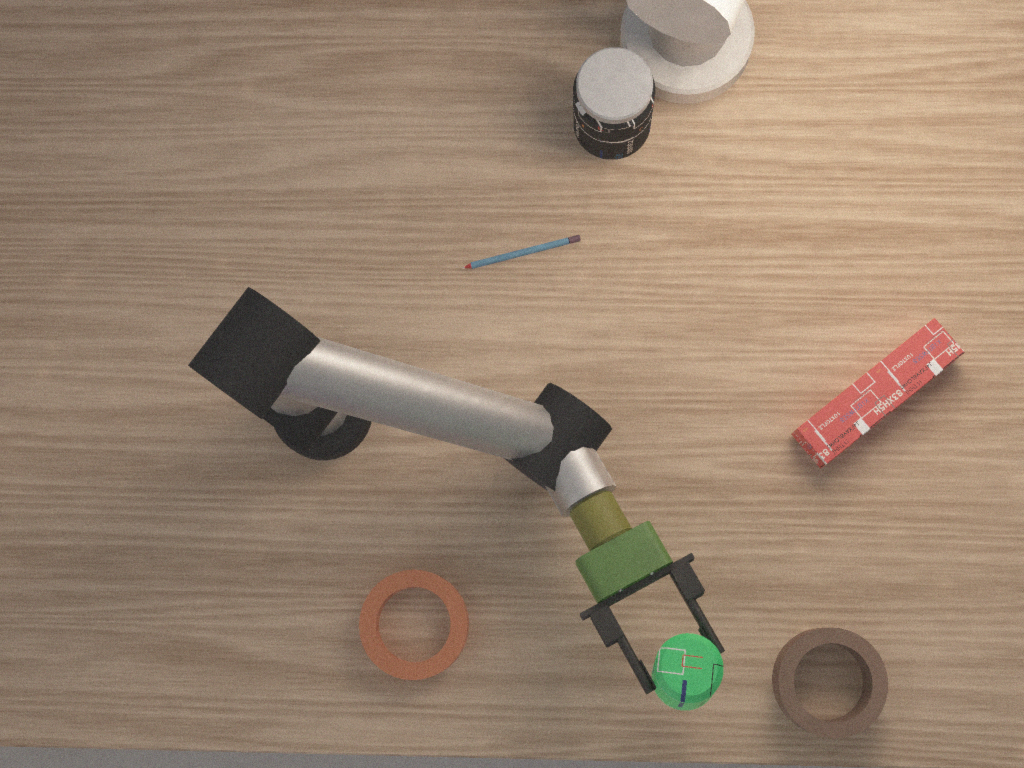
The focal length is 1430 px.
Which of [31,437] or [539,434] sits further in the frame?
[31,437]

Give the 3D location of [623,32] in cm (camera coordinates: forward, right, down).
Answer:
(153.1, 12.0, -37.7)

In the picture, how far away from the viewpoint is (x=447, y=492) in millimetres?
1488

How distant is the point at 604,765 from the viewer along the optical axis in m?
2.022

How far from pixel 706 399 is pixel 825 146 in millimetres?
305

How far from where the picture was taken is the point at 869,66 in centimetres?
154.7

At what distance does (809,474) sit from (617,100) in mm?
430

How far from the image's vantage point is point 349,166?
61.20 inches

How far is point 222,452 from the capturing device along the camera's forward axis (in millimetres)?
1506

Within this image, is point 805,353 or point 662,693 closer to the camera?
point 662,693

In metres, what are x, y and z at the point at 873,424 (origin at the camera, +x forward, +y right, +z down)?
(1.441, 0.365, 0.041)

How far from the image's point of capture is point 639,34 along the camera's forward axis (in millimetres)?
1528

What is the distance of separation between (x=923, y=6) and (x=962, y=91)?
0.344ft

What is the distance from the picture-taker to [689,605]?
4.418 ft

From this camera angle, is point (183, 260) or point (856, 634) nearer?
point (856, 634)

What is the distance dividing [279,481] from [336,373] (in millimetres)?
290

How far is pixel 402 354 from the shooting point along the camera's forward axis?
1.516 metres
